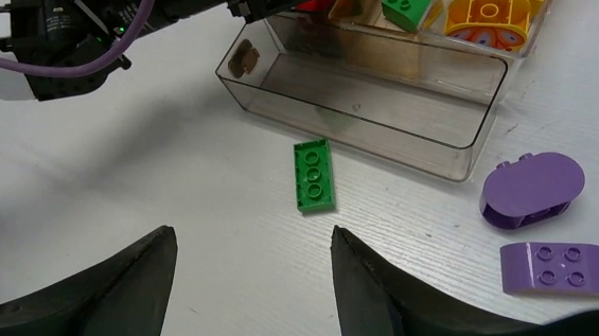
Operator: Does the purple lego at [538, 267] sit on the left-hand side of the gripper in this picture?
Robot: No
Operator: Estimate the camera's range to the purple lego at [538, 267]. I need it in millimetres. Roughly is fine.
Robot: Close to 274 millimetres.
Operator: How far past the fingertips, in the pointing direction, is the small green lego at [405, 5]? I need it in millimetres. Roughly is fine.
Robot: Roughly 293 millimetres.
